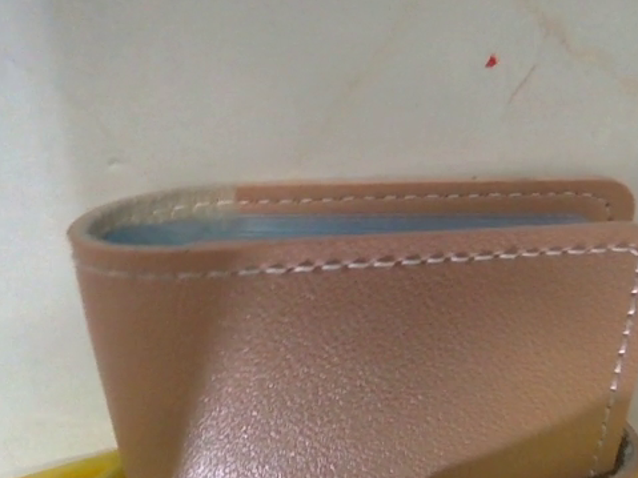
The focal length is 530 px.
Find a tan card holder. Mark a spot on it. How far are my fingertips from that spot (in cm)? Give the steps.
Where the fingertips would meet: at (393, 471), depth ≈ 9.4 cm
Tan card holder: at (370, 382), depth ≈ 7.0 cm
Forward = object depth - fingertip depth = 7.0 - 9.4 = -2.4 cm
Right of the fingertips ≈ -0.3 cm
Down from the fingertips ≈ -2.1 cm
Total distance = sqrt(forward^2 + right^2 + down^2) = sqrt((-2.4)^2 + (-0.3)^2 + (-2.1)^2) = 3.2 cm
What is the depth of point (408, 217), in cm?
7.9
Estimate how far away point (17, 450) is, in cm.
9.2
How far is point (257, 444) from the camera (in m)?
0.07
